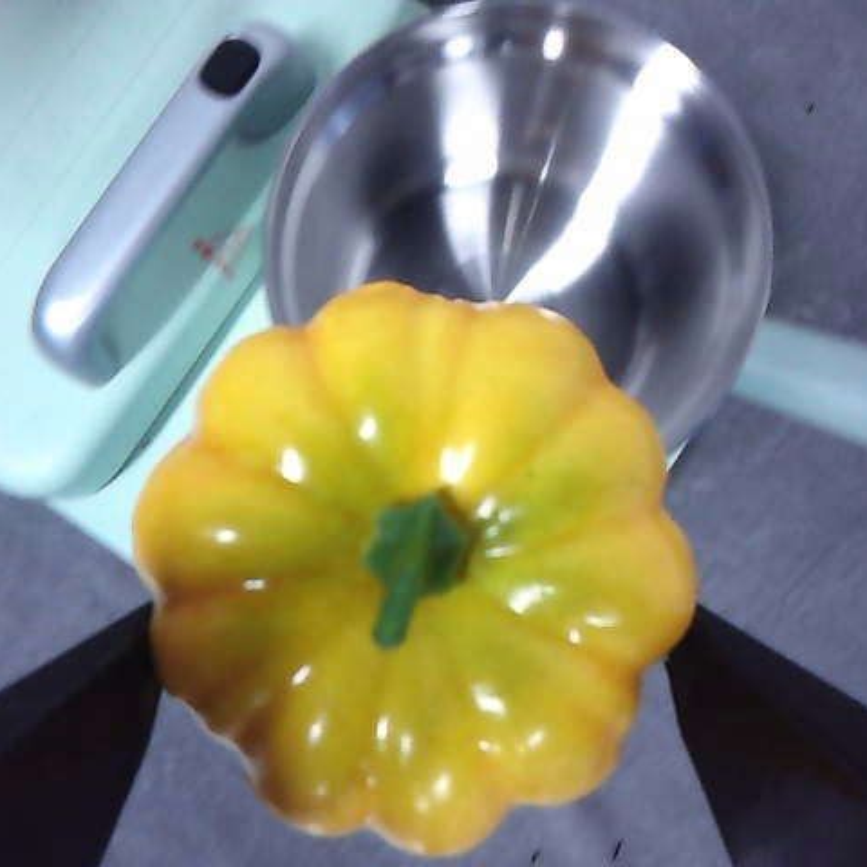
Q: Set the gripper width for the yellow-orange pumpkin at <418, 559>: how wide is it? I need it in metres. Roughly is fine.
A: 0.07
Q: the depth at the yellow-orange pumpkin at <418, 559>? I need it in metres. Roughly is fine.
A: 0.09
